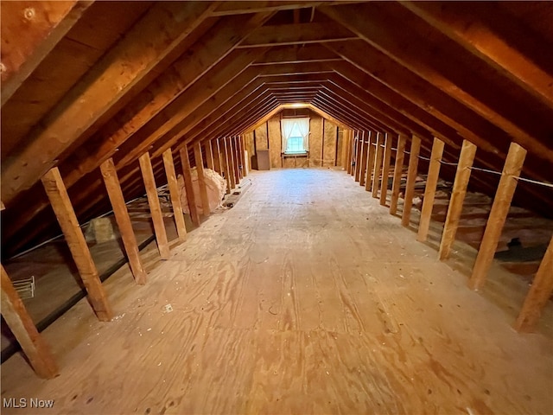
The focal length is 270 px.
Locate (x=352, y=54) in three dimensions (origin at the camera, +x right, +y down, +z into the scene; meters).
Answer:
(0.61, -1.24, 2.17)

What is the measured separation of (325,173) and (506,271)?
607 cm

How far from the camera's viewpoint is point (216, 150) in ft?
18.1

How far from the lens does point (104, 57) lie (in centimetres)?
128

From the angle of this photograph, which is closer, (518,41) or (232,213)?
(518,41)

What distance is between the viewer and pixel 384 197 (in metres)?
4.69

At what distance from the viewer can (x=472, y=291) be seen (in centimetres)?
224

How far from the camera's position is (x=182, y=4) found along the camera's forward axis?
1187mm

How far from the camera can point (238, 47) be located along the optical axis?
2.20m

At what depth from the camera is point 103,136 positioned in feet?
6.17

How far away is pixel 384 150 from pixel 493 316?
319cm

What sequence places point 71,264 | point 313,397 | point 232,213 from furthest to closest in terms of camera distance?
point 232,213 → point 71,264 → point 313,397

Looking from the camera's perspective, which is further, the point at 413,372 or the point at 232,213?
the point at 232,213

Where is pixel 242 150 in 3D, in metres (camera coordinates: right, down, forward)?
(-1.06, -1.75, 8.29)

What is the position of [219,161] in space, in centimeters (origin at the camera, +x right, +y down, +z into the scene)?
(-121, -97, 562)

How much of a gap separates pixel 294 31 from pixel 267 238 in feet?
7.43

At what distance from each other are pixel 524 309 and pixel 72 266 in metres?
4.06

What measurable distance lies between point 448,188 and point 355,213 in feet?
7.81

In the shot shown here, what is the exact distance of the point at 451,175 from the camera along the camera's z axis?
539 centimetres

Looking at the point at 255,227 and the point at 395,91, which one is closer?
the point at 395,91

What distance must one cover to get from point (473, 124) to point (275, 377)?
2315mm

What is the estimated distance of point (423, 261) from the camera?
2.75 metres

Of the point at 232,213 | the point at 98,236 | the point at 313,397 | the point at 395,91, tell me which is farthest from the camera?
the point at 232,213
